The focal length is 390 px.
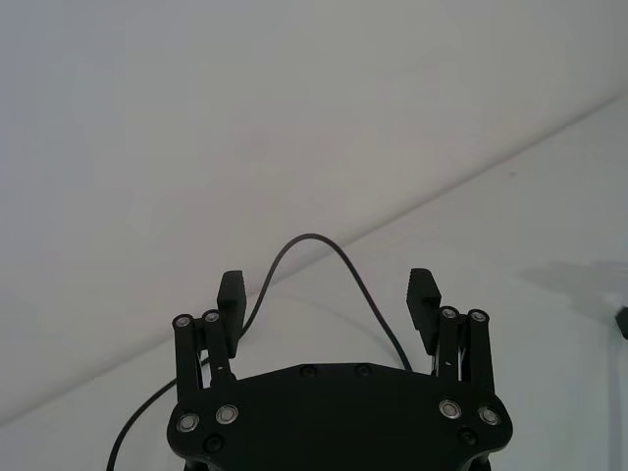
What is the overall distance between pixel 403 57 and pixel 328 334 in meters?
0.308

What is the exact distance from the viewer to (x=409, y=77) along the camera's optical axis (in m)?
0.437

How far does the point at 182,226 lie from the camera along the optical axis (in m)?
0.356

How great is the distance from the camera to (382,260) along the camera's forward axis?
16.74 inches

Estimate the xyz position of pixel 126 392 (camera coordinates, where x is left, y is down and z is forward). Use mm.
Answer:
(167, 139, 342)

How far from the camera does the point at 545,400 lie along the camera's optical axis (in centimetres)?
24.5

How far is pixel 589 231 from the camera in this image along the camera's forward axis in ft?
1.261

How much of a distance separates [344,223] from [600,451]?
0.312 metres

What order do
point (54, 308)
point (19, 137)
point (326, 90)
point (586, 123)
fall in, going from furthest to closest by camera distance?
1. point (586, 123)
2. point (326, 90)
3. point (54, 308)
4. point (19, 137)

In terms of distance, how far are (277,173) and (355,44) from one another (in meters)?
0.153

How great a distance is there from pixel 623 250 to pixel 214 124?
0.389 meters

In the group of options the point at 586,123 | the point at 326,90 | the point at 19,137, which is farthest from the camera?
the point at 586,123

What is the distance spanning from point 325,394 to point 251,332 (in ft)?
0.929

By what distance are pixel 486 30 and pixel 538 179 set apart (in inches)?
7.73

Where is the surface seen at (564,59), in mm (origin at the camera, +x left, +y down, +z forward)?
(-356, -252, 541)

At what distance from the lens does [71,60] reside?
273 mm

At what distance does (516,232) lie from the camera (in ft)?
1.342

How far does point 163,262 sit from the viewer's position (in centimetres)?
35.8

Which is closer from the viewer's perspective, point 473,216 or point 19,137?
point 19,137

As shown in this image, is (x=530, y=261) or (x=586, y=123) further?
(x=586, y=123)

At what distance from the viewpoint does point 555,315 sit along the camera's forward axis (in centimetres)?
30.2

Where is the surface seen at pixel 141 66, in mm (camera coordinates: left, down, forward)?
(133, -132, 297)

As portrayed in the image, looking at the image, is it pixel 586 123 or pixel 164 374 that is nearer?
pixel 164 374
